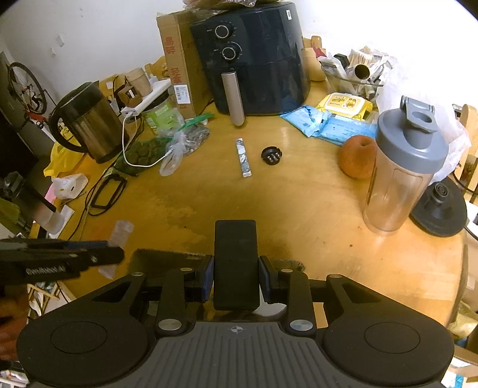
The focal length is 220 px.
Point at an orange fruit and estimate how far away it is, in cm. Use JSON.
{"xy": [357, 155], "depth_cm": 32.0}
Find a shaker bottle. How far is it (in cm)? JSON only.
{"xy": [400, 167], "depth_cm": 18.1}
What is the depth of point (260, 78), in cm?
44.5
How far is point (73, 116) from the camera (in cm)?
50.0
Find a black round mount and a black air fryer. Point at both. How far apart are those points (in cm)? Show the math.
Black round mount: at (271, 155), depth ≈ 41.5 cm
Black air fryer: at (254, 60), depth ≈ 40.8 cm
Difference across the image ≈ 22.1 cm
Depth difference = 41.5 - 40.8 = 0.7 cm
Straight-line distance = √(difference across the image² + depth difference²) = √(22.1² + 0.7²) = 22.1 cm
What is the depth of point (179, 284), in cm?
8.2
